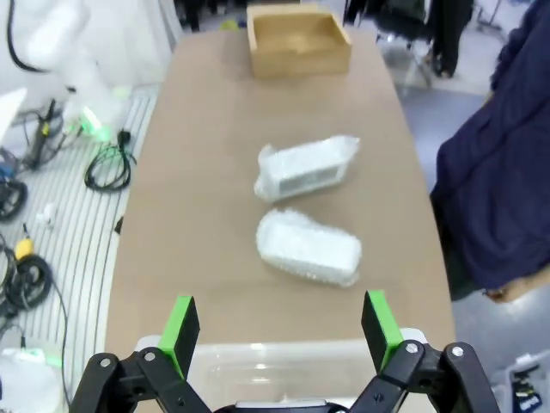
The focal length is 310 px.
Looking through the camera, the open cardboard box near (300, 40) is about 80.2 centimeters away.
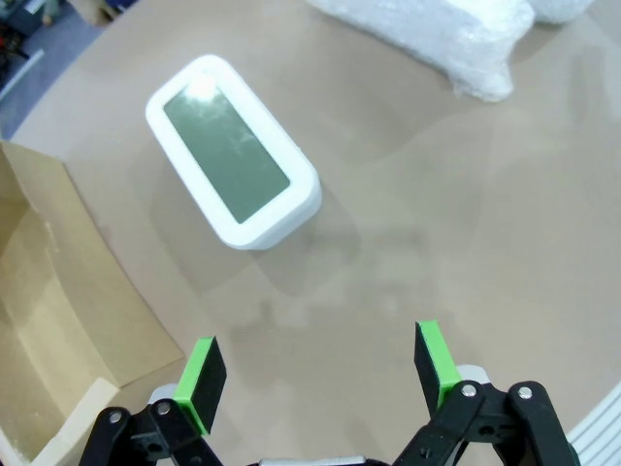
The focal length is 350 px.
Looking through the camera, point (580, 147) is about 21.9 centimeters away.
